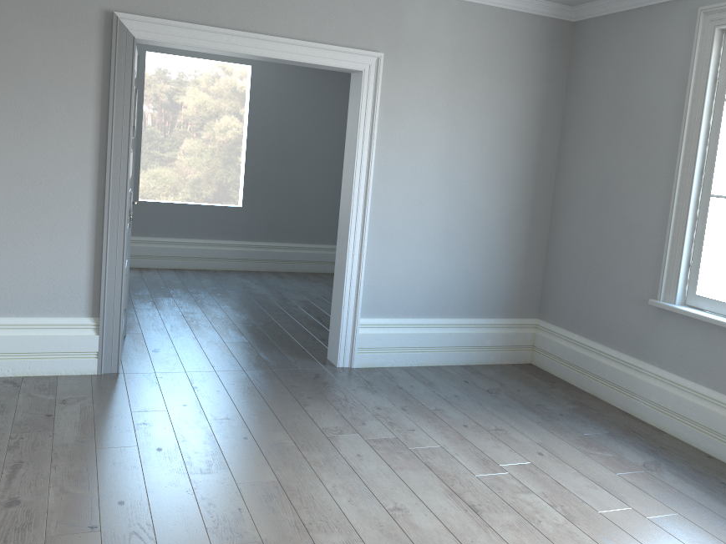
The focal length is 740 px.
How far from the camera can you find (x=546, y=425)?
14.5 ft

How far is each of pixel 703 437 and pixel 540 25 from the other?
122 inches

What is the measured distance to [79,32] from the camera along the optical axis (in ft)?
14.3

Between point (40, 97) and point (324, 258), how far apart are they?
17.3 ft

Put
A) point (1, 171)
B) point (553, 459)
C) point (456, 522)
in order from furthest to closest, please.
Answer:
1. point (1, 171)
2. point (553, 459)
3. point (456, 522)

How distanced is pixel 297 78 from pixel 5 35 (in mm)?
4924

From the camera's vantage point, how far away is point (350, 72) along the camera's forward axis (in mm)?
5111

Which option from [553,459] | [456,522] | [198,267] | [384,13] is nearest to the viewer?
[456,522]

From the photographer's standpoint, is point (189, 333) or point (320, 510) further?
point (189, 333)

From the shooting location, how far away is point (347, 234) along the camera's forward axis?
5.15 m

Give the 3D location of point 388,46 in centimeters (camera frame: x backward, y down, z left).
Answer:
(-502, -154, -18)

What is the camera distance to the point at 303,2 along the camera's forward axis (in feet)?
15.6

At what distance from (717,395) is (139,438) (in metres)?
3.16

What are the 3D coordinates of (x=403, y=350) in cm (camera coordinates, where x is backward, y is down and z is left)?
(-543, 57, -30)

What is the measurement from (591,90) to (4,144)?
3884 mm

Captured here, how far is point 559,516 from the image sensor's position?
129 inches

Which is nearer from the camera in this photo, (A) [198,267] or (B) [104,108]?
(B) [104,108]

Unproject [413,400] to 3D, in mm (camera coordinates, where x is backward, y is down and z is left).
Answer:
(-4701, 811, -318)

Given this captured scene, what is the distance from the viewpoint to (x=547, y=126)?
5.57 meters

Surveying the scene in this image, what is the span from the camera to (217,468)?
3.48 metres

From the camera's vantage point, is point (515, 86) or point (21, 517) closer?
point (21, 517)

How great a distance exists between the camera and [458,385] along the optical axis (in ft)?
16.7

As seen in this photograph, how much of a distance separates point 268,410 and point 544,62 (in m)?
3.25
